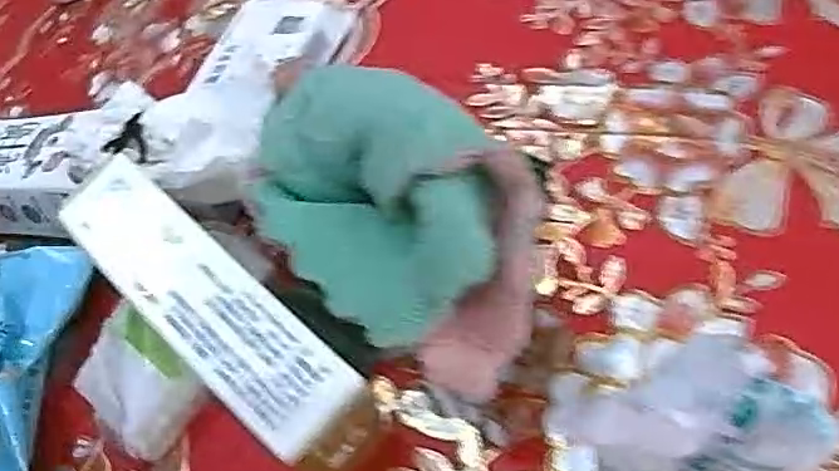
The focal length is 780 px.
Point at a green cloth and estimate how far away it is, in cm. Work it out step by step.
Pixel: (373, 135)
Opposite edges: (294, 272), (465, 112)
Size in the image = sqrt((465 - 294)^2 + (272 - 112)^2) = 234 px
Real size ≈ 6.5 cm
Distance = focal length * real size / size in the image = 780 * 6.5 / 234 = 21.7 cm
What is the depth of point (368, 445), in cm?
21.1
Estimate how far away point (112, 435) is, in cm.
24.5
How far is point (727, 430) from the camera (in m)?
0.17
